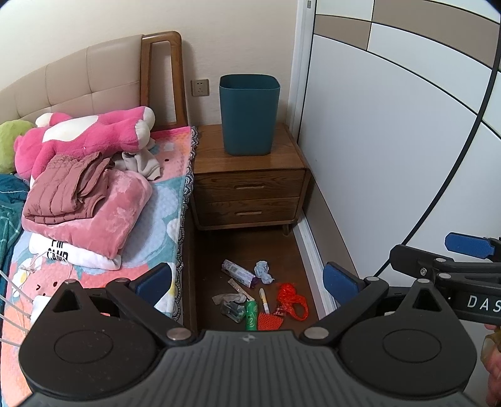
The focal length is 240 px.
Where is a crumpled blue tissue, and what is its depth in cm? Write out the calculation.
Pixel: (263, 271)
Endpoints: (258, 261), (267, 284)
Apparent size = sqrt((267 - 258)**2 + (284 - 261)**2) = 25 px
Actual size ~ 11.2 cm
Distance = focal length * actual size / apparent size = 240 * 11.2 / 25 = 107.5 cm
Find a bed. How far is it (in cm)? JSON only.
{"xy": [150, 219], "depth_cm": 64.7}
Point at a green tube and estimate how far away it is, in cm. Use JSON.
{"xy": [251, 315], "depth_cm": 90.4}
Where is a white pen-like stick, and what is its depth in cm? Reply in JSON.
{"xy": [264, 301], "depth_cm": 96.1}
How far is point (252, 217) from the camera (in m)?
1.05
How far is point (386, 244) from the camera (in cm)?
52.0
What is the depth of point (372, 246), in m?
0.59
